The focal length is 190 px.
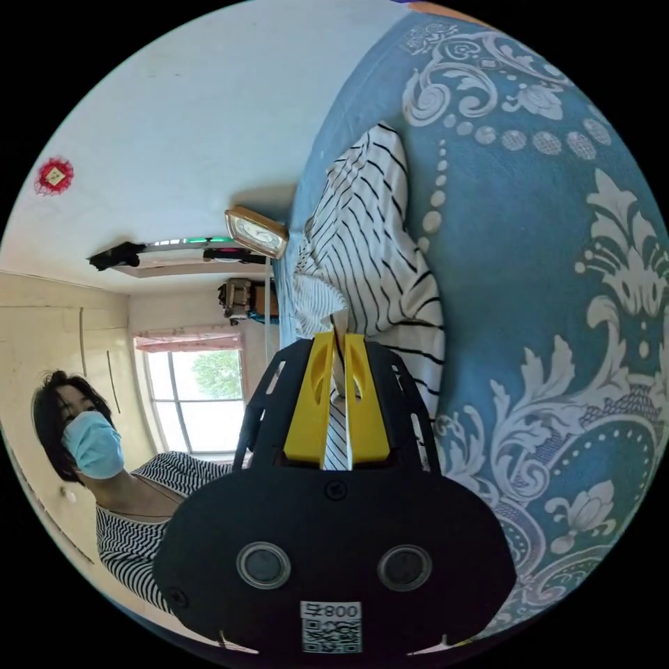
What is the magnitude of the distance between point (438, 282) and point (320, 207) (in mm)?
546

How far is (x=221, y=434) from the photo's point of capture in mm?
4518

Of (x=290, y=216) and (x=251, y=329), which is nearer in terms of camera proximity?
(x=290, y=216)

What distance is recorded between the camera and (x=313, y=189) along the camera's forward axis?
0.613m

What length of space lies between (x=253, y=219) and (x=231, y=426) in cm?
524.1

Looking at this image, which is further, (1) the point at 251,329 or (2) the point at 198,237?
(1) the point at 251,329

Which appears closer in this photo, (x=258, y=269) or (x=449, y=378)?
(x=449, y=378)

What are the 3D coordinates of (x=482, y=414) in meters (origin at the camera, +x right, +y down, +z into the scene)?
(0.128, 0.064, 0.135)

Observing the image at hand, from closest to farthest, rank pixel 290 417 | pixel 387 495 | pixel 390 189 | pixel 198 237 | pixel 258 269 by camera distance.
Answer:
pixel 387 495, pixel 290 417, pixel 390 189, pixel 198 237, pixel 258 269

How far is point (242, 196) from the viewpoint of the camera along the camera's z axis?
96.1cm

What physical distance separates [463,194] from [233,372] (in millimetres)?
5169

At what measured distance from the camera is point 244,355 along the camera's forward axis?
4.400 meters

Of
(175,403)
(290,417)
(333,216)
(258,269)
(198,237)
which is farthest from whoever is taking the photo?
(175,403)

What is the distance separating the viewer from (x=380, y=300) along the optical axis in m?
0.280

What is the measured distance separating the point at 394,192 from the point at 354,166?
217 millimetres

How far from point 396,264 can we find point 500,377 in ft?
0.566

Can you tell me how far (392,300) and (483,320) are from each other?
0.417ft

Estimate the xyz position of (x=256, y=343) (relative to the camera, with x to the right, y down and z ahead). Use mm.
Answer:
(-1946, 41, 4465)

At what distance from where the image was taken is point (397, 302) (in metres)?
0.235

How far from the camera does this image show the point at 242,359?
4368 millimetres

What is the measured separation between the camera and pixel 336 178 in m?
0.399

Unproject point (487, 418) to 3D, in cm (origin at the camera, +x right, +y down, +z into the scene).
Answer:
(13.0, 6.7, 13.1)

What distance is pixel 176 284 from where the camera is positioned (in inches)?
119.50
